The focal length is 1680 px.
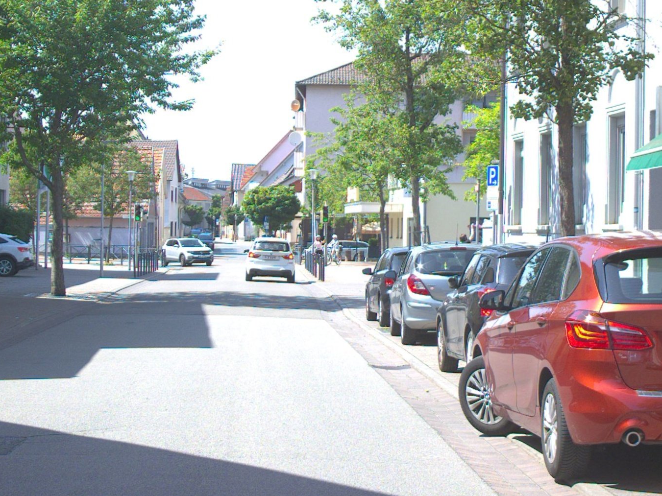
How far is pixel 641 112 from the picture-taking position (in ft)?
82.0

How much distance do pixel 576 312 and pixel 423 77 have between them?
19.4 m

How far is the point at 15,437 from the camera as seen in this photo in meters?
11.5

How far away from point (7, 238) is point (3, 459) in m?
50.0

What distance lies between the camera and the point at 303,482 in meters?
9.62

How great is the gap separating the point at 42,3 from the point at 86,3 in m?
3.90

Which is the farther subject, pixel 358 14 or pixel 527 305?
pixel 358 14

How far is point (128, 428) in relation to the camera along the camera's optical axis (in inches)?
481

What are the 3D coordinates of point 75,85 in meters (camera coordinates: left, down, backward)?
(6.16, -3.88, -40.33)

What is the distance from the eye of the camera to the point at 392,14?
2722 cm

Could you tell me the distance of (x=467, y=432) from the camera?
43.0 feet

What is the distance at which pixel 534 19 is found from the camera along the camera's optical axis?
14.8 meters

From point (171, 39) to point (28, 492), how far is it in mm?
35170

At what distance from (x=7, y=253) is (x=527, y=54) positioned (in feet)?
126

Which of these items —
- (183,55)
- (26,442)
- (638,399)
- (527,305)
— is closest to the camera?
(638,399)

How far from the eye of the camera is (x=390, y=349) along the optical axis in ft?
77.3

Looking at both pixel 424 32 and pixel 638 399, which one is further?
pixel 424 32

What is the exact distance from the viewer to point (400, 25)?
27761mm

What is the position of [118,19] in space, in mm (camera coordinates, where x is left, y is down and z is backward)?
(5017, -5361, -39523)

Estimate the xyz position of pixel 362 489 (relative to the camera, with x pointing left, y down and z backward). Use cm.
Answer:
(-18, 137, -960)

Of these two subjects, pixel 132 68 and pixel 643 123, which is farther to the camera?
pixel 132 68

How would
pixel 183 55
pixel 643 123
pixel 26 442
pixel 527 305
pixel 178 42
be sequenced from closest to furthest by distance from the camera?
pixel 26 442 < pixel 527 305 < pixel 643 123 < pixel 183 55 < pixel 178 42

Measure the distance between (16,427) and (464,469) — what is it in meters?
3.45
